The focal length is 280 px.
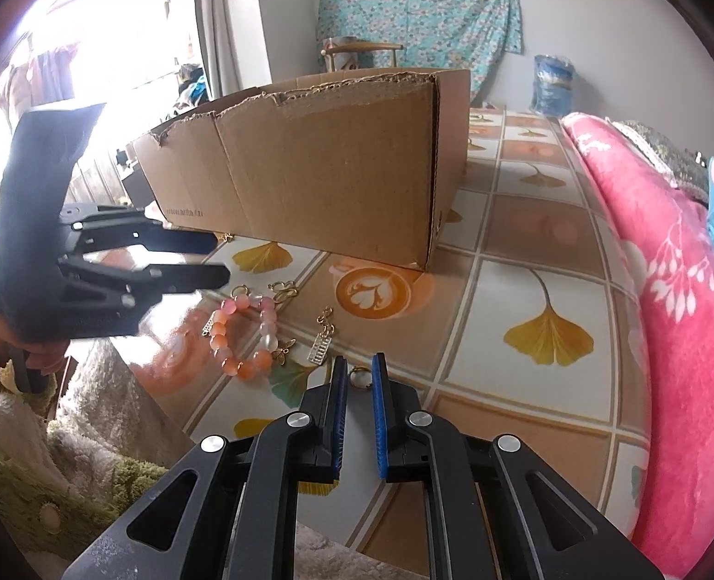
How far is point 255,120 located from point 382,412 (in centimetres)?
15.7

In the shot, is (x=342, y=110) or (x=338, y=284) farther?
(x=338, y=284)

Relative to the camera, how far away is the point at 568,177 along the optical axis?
228 mm

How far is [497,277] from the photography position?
6.14 inches

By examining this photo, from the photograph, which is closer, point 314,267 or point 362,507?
point 362,507

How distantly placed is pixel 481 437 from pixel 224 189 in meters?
0.222

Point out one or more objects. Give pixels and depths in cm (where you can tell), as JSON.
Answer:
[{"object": "small gold ring", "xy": [362, 378]}, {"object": "corrugated cardboard box", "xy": [310, 169], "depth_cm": 14.6}, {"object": "glossy leaf-patterned table", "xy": [540, 278], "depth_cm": 14.8}]

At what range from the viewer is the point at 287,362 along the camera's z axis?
0.443 feet

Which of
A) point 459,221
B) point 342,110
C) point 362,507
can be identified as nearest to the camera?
point 362,507

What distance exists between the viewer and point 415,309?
0.492 feet

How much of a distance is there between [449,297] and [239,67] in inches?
75.43

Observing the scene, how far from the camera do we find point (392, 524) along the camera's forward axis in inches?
3.06

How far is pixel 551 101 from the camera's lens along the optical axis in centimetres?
104.4

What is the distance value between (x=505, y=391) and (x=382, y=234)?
0.351 ft

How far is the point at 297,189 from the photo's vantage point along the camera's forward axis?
16.1cm

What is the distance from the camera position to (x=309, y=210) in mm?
170

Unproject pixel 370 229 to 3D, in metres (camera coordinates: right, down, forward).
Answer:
(0.008, -0.035, 0.162)

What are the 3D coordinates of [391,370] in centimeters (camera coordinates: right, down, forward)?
(1.6, 3.7, 12.6)
